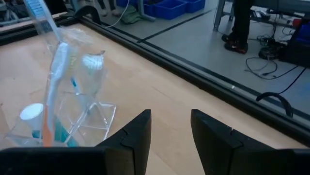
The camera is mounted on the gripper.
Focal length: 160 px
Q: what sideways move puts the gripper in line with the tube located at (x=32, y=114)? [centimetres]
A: Just about 13.8 centimetres left.
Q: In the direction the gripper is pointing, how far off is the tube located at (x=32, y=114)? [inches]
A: 1.8 inches forward.
